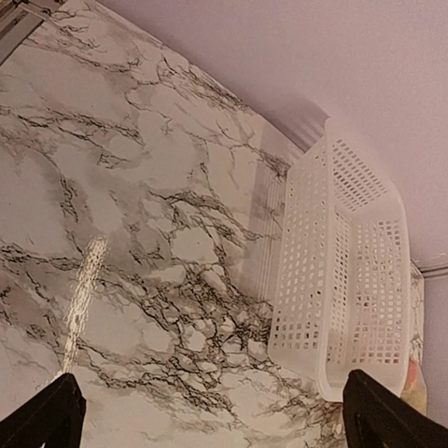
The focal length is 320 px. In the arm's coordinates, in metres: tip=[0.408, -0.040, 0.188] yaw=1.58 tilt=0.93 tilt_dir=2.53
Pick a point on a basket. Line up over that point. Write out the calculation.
Basket: at (341, 321)
Where the gripper would land: (77, 345)
Gap right in the picture ~ 0.389 m
Gap up in the picture ~ 0.008 m
Picture right, in the arm's axes = (cos(yaw), sin(yaw)) = (cos(1.58), sin(1.58)) = (-0.009, 1.000)
Picture up, in the arm's axes = (-sin(yaw), cos(yaw)) = (-1.000, -0.009)
Move = gap right * picture right + gap up * picture up = 0.389 * (-0.009, 1.000) + 0.008 * (-1.000, -0.009) = (-0.012, 0.389) m
Target = tip + move = (0.408, -0.040) + (-0.012, 0.389) = (0.396, 0.349) m
Distance to move = sqrt((-0.012)**2 + 0.389**2) = 0.389 m
Lined up already (within 0.02 m)? 0.389 >= 0.02, so no
